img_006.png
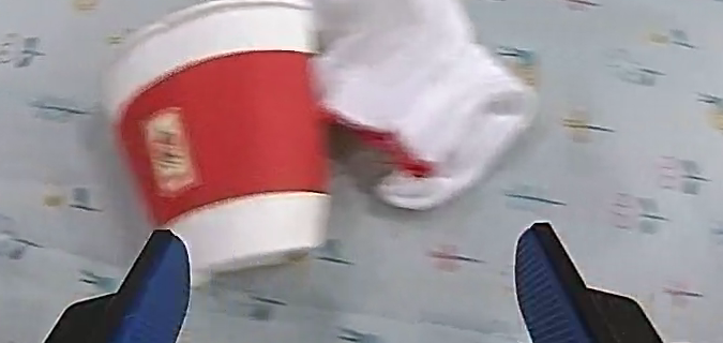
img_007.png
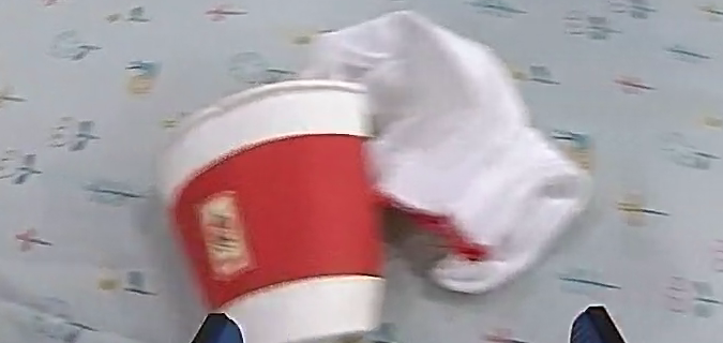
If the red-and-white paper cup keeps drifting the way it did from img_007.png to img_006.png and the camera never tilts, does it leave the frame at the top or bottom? top
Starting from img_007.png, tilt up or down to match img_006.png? down
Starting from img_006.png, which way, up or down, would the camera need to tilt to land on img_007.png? up
